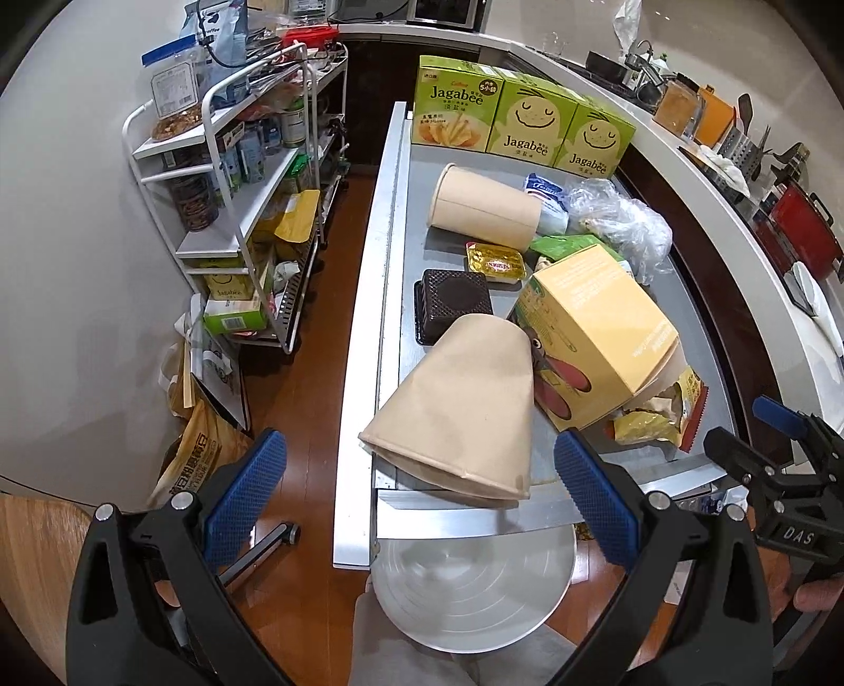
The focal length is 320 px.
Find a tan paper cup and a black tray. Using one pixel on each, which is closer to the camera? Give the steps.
Tan paper cup: pixel (464, 412), depth ≈ 15.1 cm
Black tray: pixel (454, 301), depth ≈ 21.2 cm
Compare the depths: 15.1 < 21.2
Closer to the camera: tan paper cup
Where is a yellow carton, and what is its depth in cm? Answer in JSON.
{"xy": [596, 338], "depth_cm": 14.5}
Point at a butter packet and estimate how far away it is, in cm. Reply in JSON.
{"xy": [494, 261], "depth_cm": 24.6}
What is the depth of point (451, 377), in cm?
16.1
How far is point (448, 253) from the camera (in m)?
0.266
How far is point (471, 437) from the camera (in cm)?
14.4
